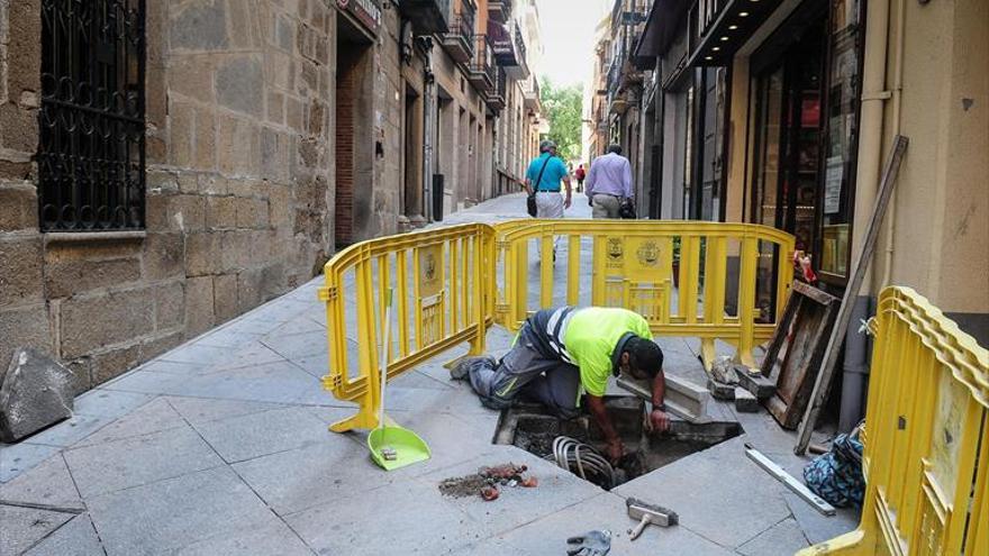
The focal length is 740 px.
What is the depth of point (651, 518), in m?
3.15
